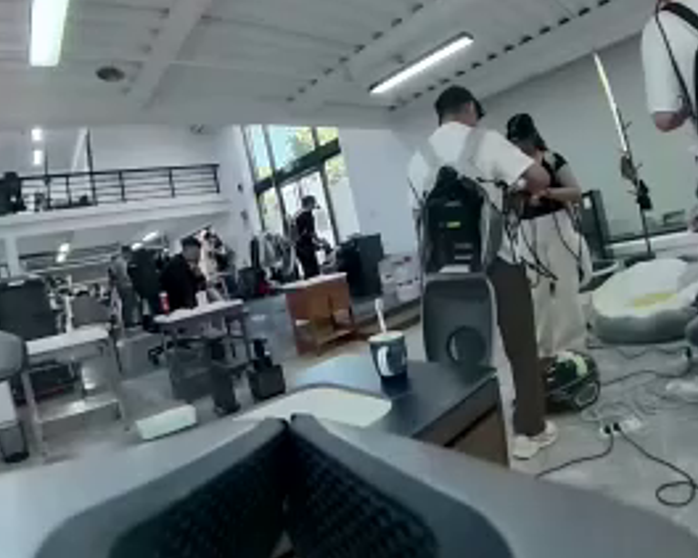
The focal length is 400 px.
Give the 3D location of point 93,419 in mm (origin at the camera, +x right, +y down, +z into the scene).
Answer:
(-1900, 1124, 2640)

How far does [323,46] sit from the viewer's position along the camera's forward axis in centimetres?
325.0

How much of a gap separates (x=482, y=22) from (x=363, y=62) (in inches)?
49.30

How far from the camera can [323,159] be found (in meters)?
4.958

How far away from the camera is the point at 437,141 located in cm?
167.0

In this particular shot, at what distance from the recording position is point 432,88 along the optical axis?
471.2cm

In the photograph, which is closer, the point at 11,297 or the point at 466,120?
the point at 466,120

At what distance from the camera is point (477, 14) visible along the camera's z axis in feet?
10.351

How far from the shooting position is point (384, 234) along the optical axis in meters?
5.234

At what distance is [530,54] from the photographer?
3.958m

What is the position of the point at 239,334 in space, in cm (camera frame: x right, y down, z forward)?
(-106.3, 55.9, 381.5)

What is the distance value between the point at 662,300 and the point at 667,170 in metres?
1.948

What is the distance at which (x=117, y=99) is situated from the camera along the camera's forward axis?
3001 mm

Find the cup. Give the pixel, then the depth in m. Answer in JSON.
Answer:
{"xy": [387, 355], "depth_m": 0.851}

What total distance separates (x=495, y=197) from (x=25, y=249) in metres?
4.680

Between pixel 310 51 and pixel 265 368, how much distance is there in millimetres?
3326

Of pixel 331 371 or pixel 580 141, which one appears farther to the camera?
pixel 580 141
